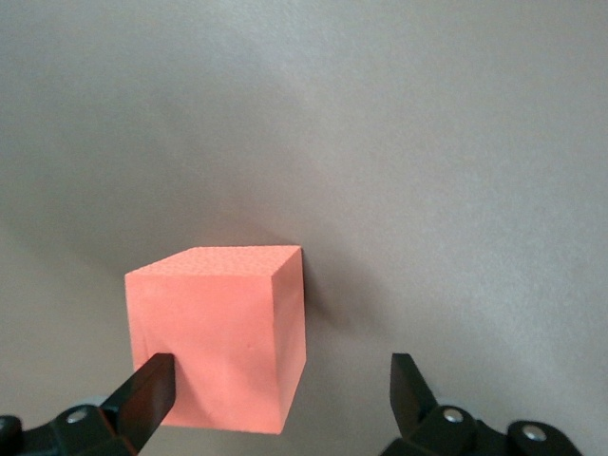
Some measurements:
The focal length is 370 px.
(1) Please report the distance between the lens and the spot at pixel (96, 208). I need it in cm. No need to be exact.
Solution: 20 cm.
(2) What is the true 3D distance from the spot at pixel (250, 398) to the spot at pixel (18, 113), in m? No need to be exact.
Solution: Around 0.19 m.
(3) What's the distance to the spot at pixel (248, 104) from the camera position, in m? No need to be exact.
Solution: I'd say 0.18 m.
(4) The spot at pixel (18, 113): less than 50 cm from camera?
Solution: yes
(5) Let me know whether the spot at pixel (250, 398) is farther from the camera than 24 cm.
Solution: no
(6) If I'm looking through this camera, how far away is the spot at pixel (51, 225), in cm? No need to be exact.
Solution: It's about 20 cm away.
